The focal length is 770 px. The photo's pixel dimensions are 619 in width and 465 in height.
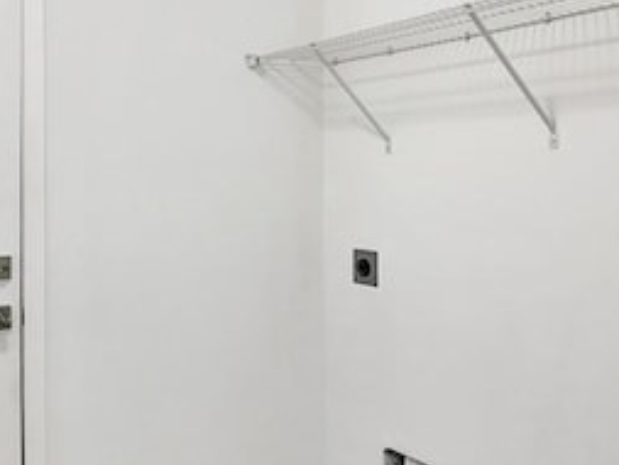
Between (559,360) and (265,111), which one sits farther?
(265,111)

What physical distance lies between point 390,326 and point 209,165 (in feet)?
2.48

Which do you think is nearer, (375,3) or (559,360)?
(559,360)

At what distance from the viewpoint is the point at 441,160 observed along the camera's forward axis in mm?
2296

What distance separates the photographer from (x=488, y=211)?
2178 millimetres

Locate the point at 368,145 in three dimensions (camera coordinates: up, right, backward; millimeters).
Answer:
(286, 178, -2538)

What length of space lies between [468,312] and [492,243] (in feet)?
0.70

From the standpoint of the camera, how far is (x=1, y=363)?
6.91 feet

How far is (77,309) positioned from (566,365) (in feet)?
4.29

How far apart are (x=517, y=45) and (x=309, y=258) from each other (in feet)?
3.37

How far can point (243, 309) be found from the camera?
2579mm

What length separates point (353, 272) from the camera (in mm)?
2637

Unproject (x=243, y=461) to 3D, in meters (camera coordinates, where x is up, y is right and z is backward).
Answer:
(-0.74, -0.23, -2.63)

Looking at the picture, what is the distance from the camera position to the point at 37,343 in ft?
7.06

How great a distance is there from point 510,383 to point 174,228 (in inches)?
40.9

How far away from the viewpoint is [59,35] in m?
2.13

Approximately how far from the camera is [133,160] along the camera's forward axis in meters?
2.31

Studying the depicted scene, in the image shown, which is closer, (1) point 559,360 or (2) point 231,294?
(1) point 559,360

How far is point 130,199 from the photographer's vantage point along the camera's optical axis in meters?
2.31

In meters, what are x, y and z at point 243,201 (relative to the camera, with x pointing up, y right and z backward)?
(0.10, -0.23, -2.56)

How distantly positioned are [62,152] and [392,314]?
1.12 metres
